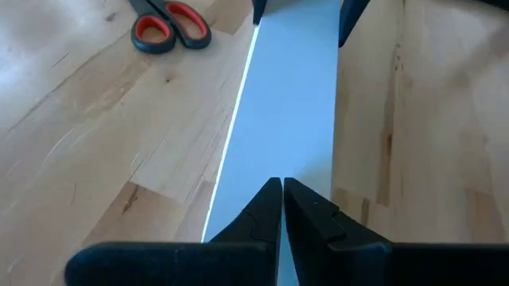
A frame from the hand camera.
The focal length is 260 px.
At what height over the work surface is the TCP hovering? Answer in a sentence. To bring its tips level with the work surface, the hand must descend 65 millimetres.
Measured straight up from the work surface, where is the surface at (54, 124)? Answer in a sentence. Relative to the work surface, the height of the surface at (54, 124) is 0 millimetres.
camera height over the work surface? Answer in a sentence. The camera is 164 millimetres above the work surface.
